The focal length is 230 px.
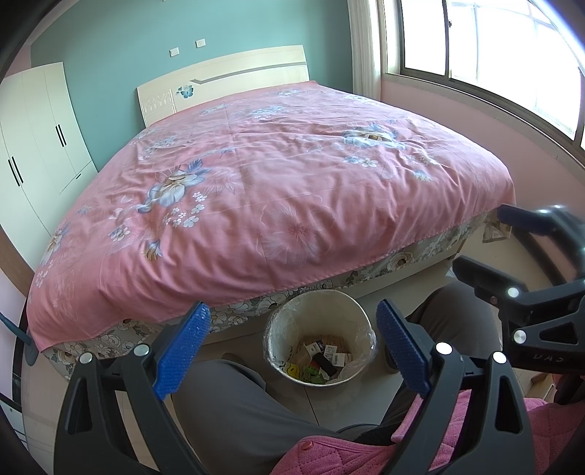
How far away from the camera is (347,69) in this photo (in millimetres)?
1985

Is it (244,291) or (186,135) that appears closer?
(244,291)

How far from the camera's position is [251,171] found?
1.695ft

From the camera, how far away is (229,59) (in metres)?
1.593

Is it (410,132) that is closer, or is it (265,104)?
(410,132)

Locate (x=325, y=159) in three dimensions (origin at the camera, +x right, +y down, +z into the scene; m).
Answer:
(0.074, -0.202, 0.515)

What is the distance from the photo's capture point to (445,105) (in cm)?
116.8

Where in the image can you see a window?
(486, 47)

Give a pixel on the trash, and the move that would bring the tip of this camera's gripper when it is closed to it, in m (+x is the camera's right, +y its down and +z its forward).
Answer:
(321, 360), offset (0.084, 0.334, 0.502)

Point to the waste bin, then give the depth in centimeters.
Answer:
(272, 330), 50.1 centimeters

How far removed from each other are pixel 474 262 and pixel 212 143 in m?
0.855

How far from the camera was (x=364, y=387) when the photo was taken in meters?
0.604

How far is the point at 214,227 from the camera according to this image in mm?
392

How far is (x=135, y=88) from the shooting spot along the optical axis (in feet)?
4.747

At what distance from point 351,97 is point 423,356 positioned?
1.515 m

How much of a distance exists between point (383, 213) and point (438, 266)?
0.689 meters

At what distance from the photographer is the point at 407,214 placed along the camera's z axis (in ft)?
1.427

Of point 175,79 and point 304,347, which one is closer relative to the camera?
point 304,347

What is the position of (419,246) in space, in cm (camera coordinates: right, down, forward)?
(32.8, 0.9, 52.8)

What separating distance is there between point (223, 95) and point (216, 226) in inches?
83.79
